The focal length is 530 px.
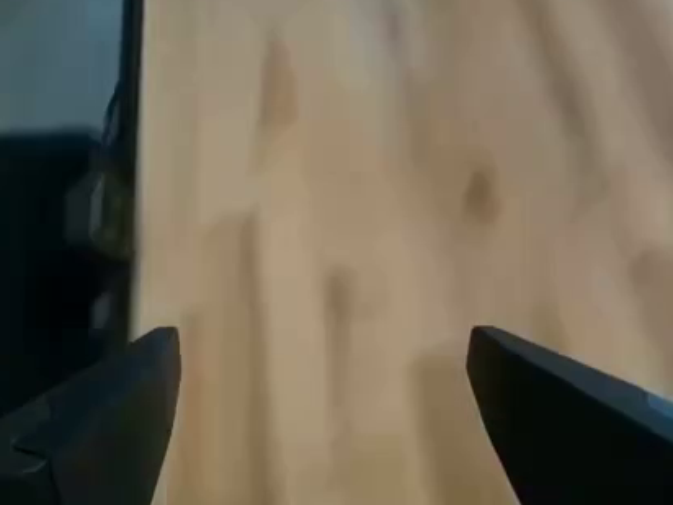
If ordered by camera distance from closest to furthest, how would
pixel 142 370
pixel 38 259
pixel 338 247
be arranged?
pixel 142 370 → pixel 338 247 → pixel 38 259

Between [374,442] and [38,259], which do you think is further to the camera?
[38,259]

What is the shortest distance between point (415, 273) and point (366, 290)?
3.4 cm

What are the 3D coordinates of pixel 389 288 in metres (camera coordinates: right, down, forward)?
(0.034, 0.024, 0.354)

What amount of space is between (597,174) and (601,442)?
334mm

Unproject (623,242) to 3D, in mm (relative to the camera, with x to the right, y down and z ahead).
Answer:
(177, -6, 348)

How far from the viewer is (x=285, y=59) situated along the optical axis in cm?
44.4

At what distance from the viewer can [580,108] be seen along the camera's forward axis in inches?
15.34

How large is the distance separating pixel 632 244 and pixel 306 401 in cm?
22.4

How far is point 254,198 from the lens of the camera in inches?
15.52

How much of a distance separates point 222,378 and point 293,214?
4.93 inches

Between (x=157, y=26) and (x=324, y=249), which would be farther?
(x=157, y=26)

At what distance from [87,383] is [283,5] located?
1.515 feet

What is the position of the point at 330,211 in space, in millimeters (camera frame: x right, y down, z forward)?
(-5, -29, 381)

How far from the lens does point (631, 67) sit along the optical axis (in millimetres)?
397

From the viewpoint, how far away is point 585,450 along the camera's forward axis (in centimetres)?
7.6

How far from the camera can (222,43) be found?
1.514 feet

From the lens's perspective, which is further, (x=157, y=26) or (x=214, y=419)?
(x=157, y=26)

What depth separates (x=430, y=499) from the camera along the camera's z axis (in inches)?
11.90

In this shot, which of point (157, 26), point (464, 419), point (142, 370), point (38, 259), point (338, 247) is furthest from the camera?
point (157, 26)

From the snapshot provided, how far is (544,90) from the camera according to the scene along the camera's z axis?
1.308ft

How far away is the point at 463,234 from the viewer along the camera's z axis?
36.3 centimetres

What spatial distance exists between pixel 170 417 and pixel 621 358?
0.978 ft
